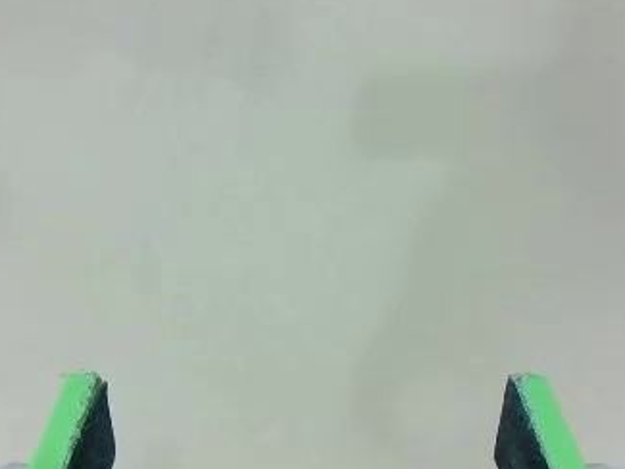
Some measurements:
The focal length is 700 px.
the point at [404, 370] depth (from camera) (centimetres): 30
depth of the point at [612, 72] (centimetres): 27
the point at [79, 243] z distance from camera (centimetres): 30
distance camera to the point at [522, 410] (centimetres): 12
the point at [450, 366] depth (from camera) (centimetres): 29
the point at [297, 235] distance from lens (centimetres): 29
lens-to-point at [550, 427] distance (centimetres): 11
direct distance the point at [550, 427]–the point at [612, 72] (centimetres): 20
